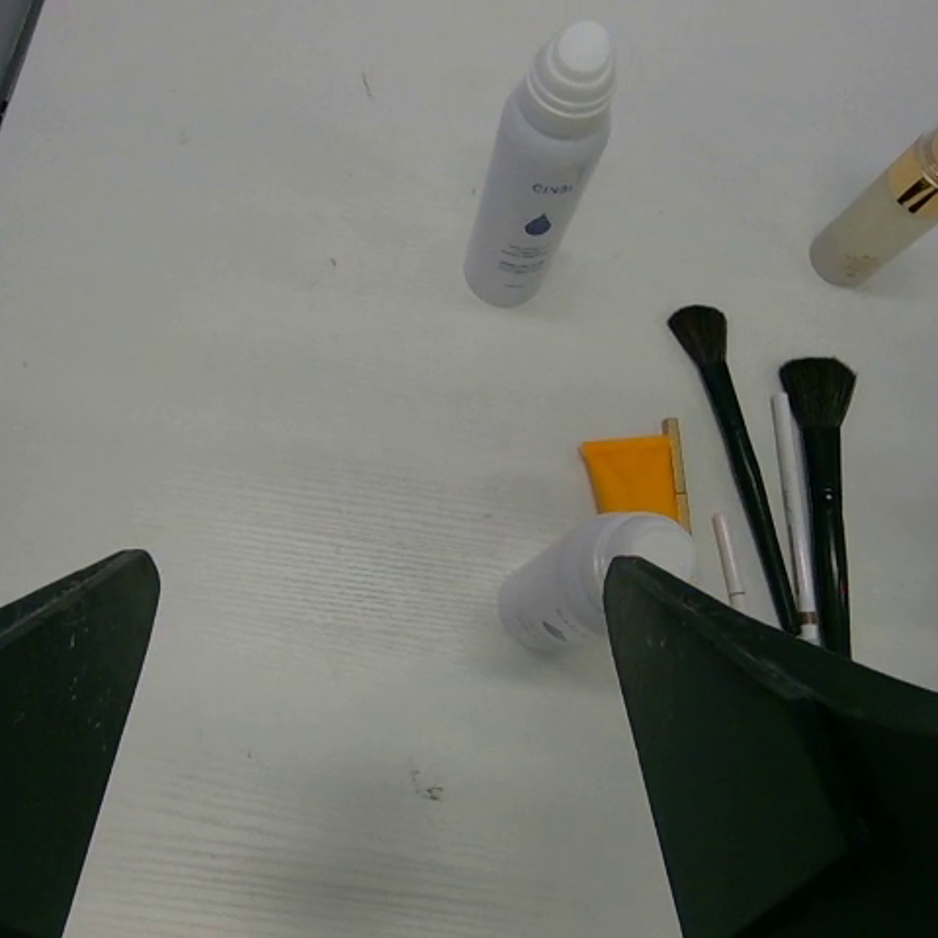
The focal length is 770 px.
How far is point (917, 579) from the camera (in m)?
0.377
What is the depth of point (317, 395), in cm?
38.3
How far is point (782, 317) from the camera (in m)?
0.411
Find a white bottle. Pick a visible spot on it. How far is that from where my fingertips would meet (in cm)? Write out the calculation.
Where the fingertips would meet: pixel (380, 570), depth ≈ 14.9 cm
White bottle: pixel (557, 118), depth ≈ 27.2 cm
Ahead = object depth - fingertip depth = 27.2 - 14.9 = 12.3 cm
Right of the fingertips ≈ 5.9 cm
Down from the fingertips ≈ -14.8 cm
Straight-line distance = sqrt(ahead^2 + right^2 + down^2) = sqrt(12.3^2 + 5.9^2 + (-14.8)^2) = 20.1 cm
